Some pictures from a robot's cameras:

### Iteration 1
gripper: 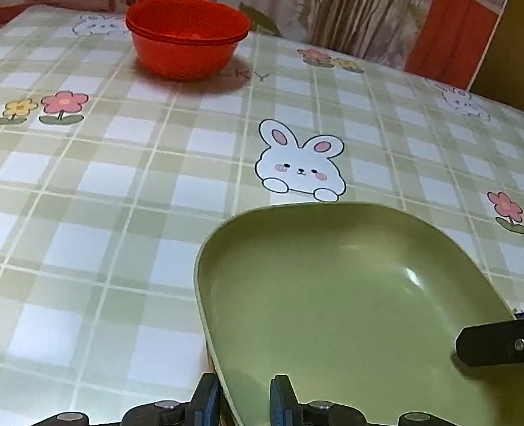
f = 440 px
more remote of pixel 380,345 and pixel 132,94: pixel 132,94
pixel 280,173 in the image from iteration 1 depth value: 32.2 cm
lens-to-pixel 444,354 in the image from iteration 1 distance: 17.4 cm

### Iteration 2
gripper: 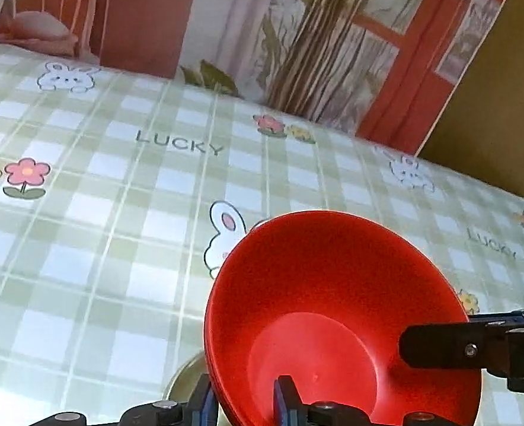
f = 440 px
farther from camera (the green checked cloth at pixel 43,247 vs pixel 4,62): pixel 4,62
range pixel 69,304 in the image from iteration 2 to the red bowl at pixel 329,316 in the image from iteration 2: 17.7 cm
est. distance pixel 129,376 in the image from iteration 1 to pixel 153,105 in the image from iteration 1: 24.2 cm
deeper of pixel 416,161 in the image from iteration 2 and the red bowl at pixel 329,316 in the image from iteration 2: pixel 416,161 in the image from iteration 2
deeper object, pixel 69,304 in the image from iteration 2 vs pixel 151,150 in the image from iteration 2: pixel 151,150 in the image from iteration 2
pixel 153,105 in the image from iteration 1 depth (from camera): 35.5 cm
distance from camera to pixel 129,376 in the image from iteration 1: 18.3 cm
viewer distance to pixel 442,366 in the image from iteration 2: 15.0 cm
